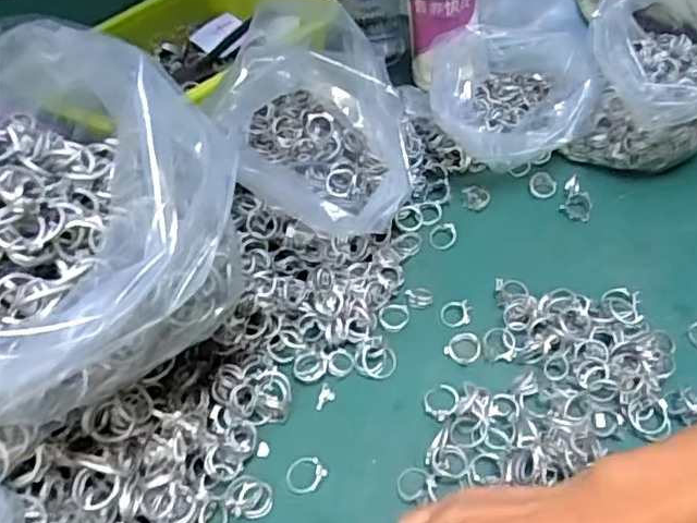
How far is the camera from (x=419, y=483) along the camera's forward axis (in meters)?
0.399

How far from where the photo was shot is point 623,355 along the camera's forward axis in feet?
1.382

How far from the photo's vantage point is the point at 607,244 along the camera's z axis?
1.627 ft

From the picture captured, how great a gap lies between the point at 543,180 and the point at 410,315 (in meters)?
0.171

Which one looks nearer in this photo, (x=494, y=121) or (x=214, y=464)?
(x=214, y=464)

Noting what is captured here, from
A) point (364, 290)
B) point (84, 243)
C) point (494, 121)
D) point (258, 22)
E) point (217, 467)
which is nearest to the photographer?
point (84, 243)

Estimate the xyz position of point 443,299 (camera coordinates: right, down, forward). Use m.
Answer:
(0.070, 0.026, 0.485)

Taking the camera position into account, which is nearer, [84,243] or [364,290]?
[84,243]

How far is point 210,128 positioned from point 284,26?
14.81 inches

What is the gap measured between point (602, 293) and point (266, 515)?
261mm

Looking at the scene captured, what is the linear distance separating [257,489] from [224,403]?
6.1cm

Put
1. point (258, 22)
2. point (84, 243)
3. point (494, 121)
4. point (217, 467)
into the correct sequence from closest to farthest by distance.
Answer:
point (84, 243)
point (217, 467)
point (494, 121)
point (258, 22)

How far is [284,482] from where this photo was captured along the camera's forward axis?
41.4 cm

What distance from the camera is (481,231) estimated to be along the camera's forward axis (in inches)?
20.80

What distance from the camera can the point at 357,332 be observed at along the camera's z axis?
1.561ft

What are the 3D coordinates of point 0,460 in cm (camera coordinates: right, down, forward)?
(-15.4, 8.8, 33.5)

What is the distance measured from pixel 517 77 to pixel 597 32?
107 millimetres

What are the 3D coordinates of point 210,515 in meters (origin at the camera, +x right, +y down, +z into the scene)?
(-0.075, 0.141, 0.405)

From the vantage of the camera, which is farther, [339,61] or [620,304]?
[339,61]

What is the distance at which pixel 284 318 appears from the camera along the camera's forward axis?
476mm

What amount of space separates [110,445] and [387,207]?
0.715 feet

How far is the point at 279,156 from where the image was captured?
50.3 centimetres

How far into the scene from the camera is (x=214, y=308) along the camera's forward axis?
36.4 cm
